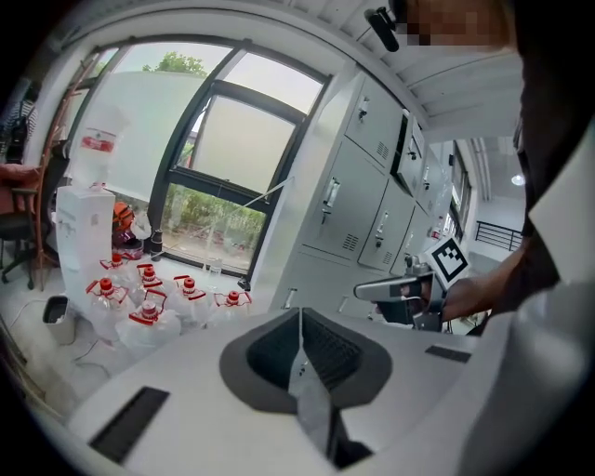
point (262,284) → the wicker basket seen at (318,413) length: wicker basket not found
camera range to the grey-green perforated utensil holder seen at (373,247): no grey-green perforated utensil holder in view
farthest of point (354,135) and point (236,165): point (236,165)
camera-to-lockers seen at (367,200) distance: 0.547 meters
